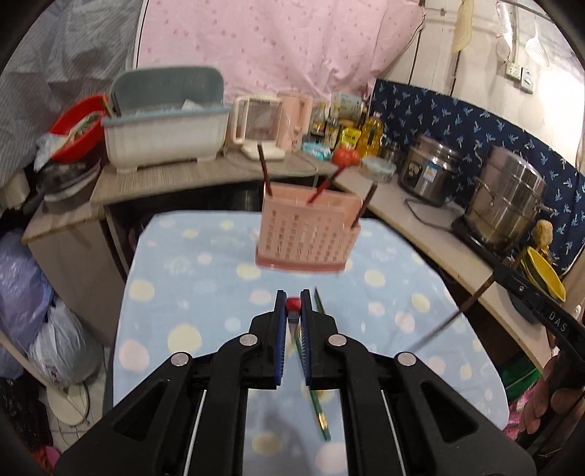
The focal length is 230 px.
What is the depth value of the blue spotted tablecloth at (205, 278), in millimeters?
About 370mm

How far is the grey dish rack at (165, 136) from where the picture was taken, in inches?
About 19.8in

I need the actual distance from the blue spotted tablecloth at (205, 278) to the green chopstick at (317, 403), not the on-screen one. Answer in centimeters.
About 27.1cm

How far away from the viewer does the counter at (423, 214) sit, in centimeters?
About 72.8cm

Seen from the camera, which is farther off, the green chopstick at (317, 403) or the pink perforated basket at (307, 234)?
The pink perforated basket

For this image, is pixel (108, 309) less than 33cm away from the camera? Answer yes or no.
No

